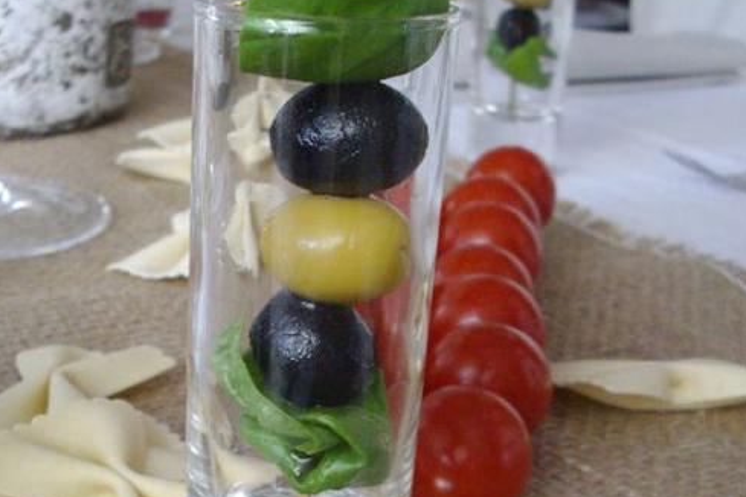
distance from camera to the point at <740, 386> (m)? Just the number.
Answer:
0.427
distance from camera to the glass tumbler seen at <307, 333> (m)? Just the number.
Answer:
0.309
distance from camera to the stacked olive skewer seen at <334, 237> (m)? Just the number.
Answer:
0.304
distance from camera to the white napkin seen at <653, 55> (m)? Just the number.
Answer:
0.752
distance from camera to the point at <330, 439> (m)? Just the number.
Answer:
0.313
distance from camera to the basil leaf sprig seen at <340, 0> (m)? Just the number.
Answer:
0.292
